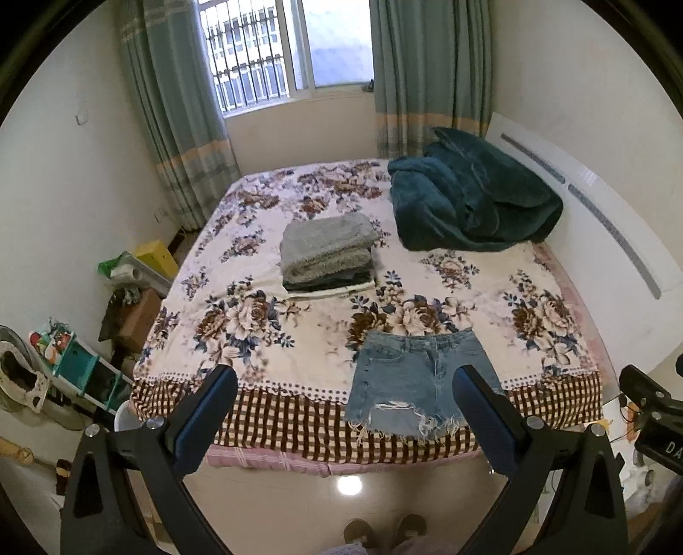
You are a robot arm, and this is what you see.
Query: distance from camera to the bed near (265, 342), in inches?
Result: 34 inches
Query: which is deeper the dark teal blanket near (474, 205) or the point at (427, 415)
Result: The dark teal blanket near (474, 205)
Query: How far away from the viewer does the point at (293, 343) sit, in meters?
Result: 0.85 meters
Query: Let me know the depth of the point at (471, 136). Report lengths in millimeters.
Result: 1159 millimeters
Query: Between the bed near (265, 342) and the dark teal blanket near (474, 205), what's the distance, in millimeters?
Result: 985 millimeters
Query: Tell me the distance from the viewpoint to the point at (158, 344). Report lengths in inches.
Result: 36 inches
